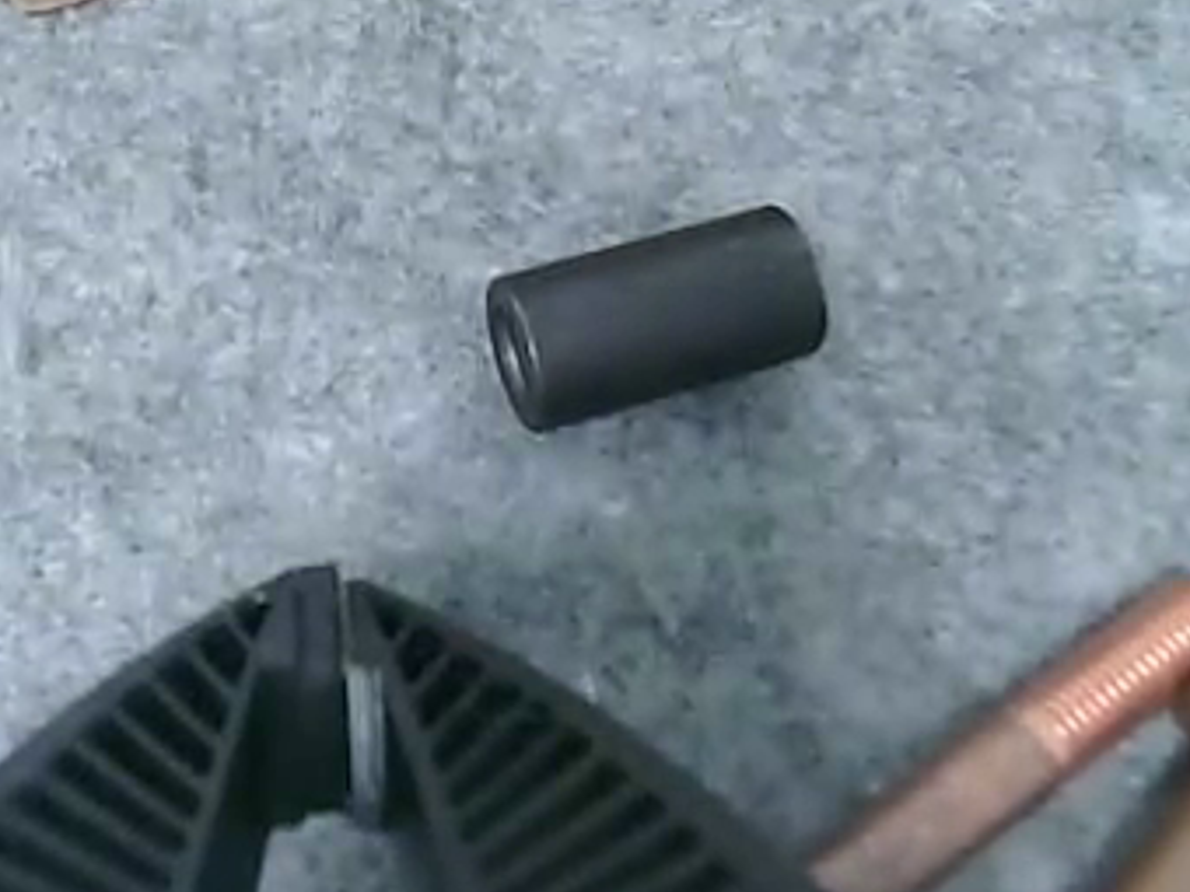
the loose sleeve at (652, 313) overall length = 3.7 centimetres.
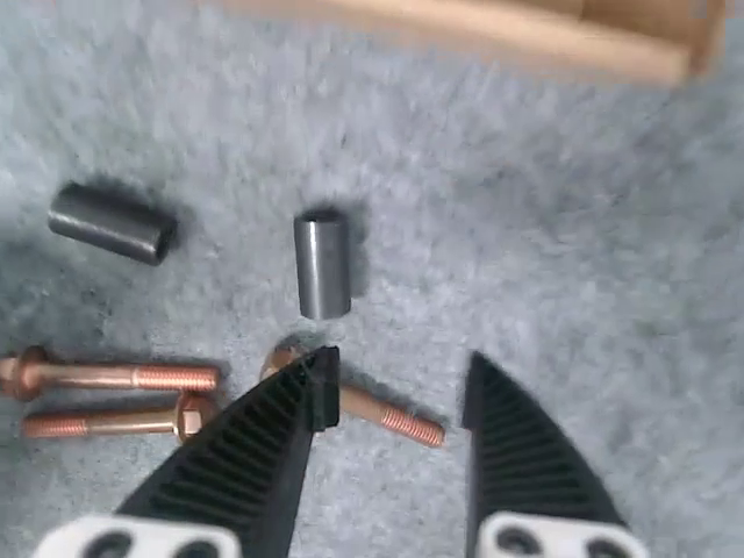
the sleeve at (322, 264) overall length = 3.9 centimetres.
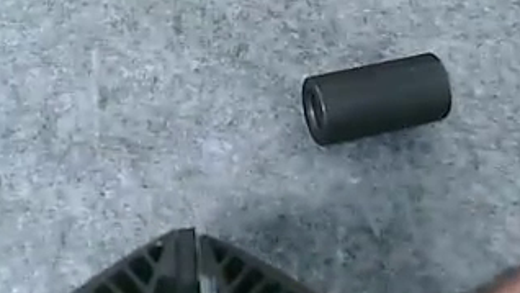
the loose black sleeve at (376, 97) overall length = 3.7 centimetres.
